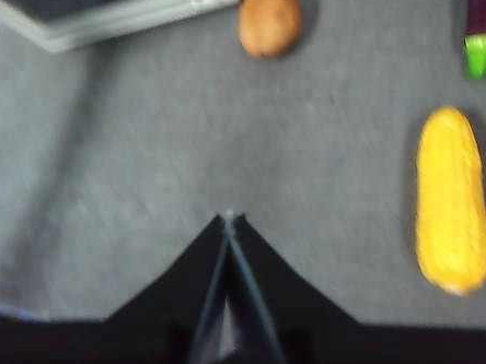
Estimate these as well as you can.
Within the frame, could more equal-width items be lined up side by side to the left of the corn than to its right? yes
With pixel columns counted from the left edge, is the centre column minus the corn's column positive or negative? negative
